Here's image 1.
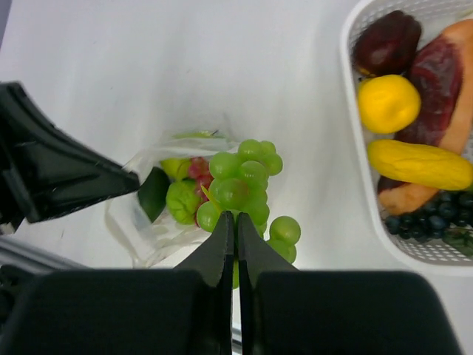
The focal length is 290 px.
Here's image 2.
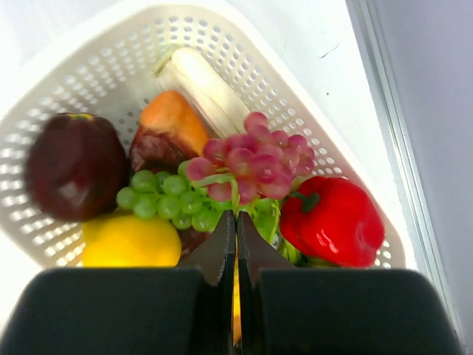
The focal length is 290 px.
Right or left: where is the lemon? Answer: left
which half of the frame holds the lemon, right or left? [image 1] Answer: right
